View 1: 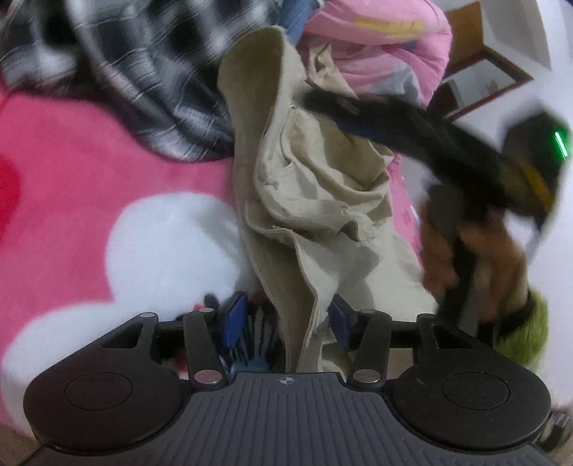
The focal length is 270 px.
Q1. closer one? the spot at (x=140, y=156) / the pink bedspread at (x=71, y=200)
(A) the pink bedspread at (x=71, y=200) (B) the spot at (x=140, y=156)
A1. A

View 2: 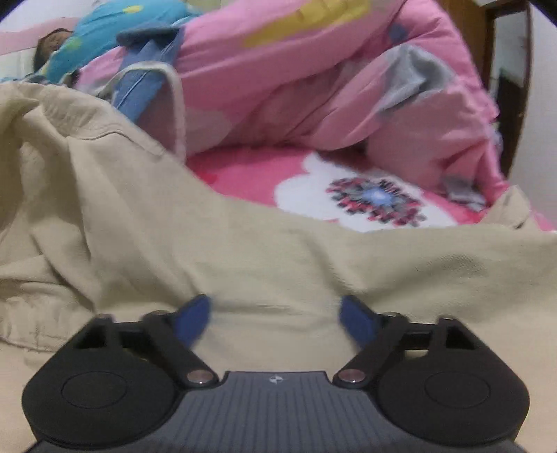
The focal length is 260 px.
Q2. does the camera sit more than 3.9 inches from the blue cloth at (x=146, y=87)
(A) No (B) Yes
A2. B

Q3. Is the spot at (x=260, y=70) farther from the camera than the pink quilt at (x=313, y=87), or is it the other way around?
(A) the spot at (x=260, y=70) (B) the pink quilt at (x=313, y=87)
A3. B

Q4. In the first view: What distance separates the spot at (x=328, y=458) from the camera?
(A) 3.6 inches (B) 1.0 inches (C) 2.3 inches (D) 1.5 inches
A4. D

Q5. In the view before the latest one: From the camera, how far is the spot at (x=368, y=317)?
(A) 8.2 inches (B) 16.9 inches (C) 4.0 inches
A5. C

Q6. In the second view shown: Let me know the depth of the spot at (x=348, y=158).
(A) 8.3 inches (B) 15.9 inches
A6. B

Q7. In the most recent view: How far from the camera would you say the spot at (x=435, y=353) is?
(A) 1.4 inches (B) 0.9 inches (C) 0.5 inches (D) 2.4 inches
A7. D

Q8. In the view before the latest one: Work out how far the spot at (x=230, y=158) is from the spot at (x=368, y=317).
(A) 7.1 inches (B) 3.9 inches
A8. A

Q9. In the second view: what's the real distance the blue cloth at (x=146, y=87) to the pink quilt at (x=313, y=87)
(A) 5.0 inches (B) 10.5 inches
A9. B

